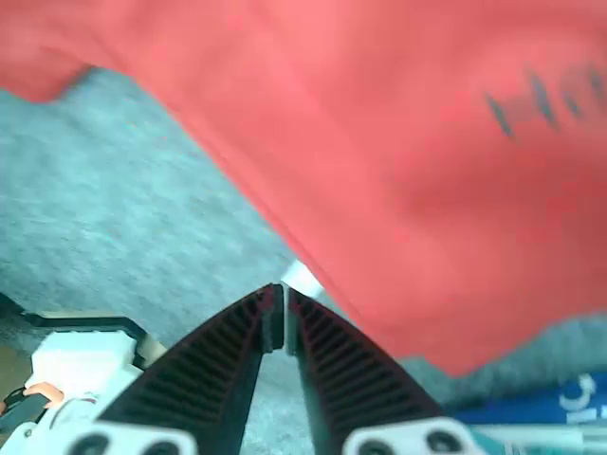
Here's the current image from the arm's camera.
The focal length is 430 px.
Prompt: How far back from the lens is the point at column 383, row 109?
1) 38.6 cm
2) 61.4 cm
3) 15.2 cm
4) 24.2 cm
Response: 3

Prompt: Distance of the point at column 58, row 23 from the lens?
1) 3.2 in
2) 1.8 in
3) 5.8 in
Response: 3

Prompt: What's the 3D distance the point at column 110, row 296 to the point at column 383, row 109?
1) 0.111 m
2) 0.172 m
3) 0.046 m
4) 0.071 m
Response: 2

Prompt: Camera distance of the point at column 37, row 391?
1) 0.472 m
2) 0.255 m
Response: 2

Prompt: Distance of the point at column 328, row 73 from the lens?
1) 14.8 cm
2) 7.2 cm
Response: 1

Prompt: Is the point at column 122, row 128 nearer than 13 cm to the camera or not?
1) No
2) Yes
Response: 1

